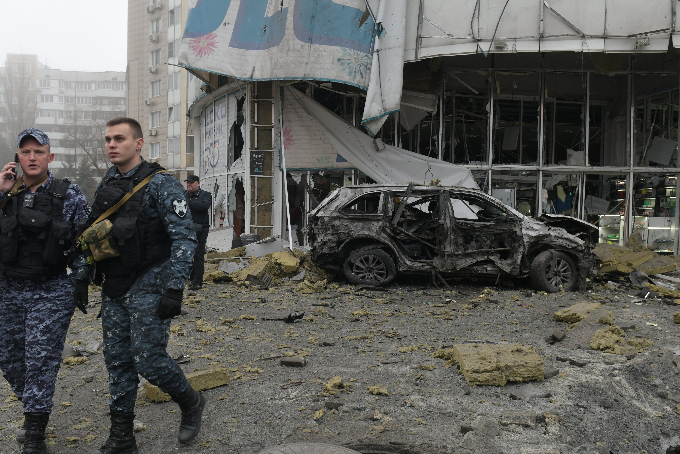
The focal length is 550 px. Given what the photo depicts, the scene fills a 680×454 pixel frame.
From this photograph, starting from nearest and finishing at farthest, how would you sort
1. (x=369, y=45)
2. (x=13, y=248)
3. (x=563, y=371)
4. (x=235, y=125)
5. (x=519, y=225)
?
1. (x=13, y=248)
2. (x=563, y=371)
3. (x=519, y=225)
4. (x=369, y=45)
5. (x=235, y=125)

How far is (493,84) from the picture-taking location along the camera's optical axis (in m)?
14.9

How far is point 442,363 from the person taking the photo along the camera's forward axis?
4.92 m

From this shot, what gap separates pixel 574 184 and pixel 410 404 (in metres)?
13.1

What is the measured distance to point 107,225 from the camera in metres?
3.00

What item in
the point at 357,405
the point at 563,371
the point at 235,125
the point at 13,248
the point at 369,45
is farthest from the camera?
the point at 235,125

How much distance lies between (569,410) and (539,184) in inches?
477

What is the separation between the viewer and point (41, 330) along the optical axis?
3091 mm

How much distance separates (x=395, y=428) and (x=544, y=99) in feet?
45.7

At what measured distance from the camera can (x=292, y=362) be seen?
4829mm

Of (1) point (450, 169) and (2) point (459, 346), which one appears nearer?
(2) point (459, 346)

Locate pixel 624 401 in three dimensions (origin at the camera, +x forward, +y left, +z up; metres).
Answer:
(4.07, -2.12, -1.29)

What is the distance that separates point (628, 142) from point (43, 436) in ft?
52.2

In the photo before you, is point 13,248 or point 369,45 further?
point 369,45

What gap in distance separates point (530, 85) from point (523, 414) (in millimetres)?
13469

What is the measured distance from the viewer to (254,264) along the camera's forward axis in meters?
10.0

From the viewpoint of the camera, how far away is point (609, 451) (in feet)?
11.2

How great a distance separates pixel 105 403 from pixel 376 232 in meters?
5.62

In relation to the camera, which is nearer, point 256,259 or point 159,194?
point 159,194

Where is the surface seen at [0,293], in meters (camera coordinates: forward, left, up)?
(3.16, 2.00, -0.39)

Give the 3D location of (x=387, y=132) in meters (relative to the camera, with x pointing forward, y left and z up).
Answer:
(15.13, -1.29, 2.57)

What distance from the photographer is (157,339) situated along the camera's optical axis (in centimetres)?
304

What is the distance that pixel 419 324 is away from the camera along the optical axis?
678 cm
